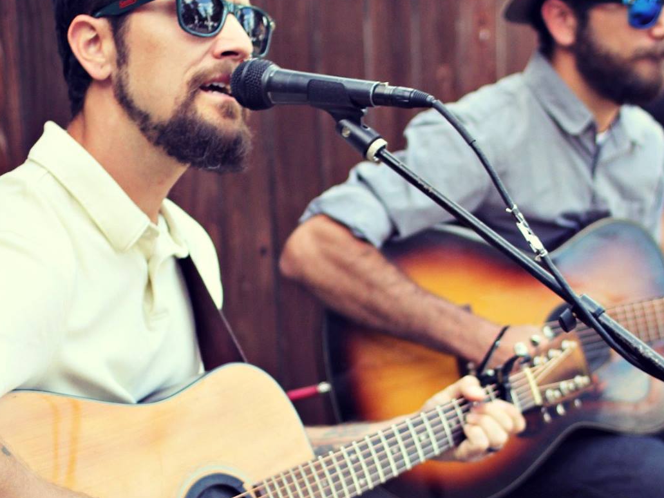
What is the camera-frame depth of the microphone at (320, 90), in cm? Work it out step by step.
Edges: (230, 83), (435, 101)
Actual size parallel to the image plane ≈ 23.8 cm
Size in the image = sqrt((435 - 230)^2 + (101 - 83)^2) = 206 px
Focal length ≈ 1320 px
Depth = focal length * actual size / size in the image = 1320 * 23.8 / 206 = 152.5 cm
